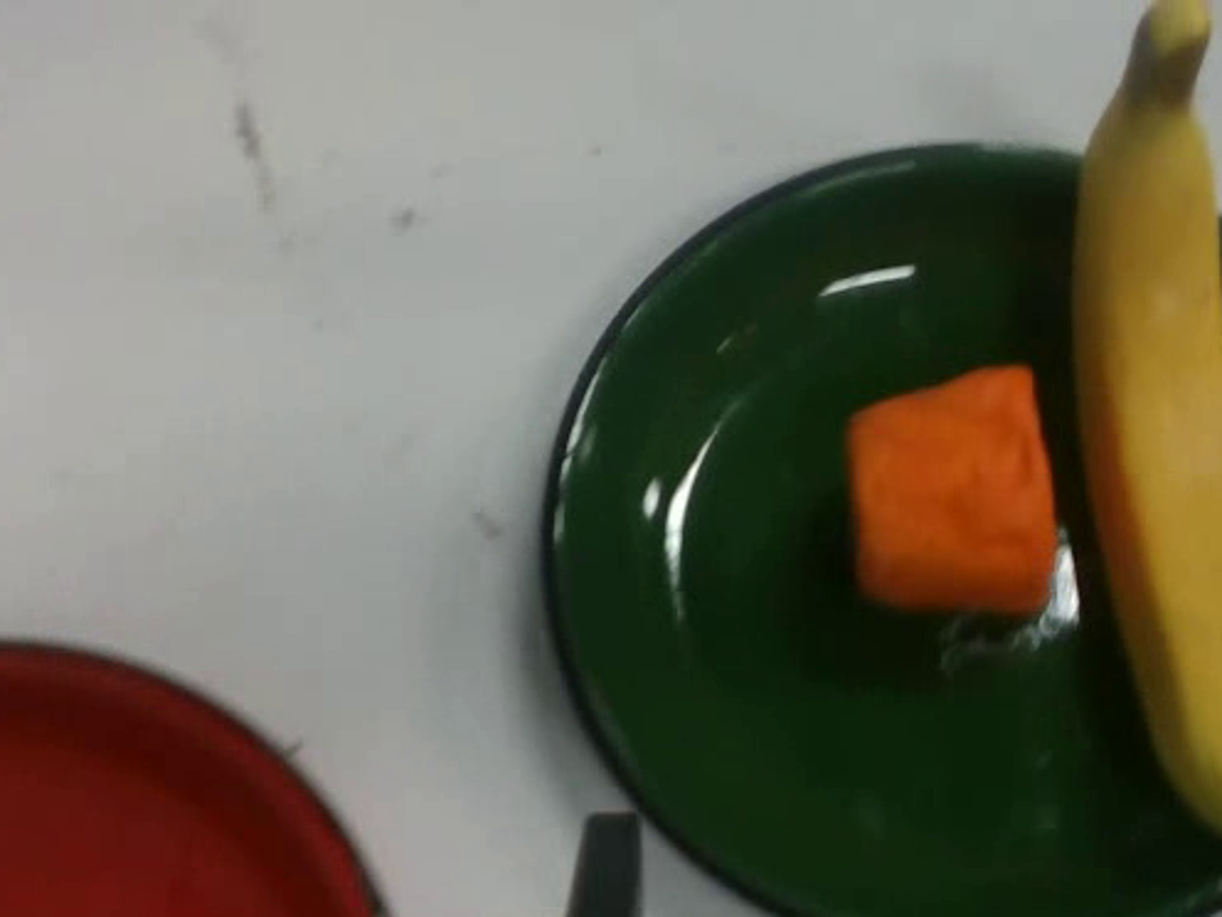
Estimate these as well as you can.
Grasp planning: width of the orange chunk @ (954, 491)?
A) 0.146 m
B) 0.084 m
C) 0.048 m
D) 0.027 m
C

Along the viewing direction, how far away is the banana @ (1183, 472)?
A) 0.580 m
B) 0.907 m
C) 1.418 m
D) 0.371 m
D

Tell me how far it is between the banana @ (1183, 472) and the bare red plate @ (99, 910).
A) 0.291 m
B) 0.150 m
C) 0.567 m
A

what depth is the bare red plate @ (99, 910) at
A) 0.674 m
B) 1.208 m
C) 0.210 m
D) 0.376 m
D

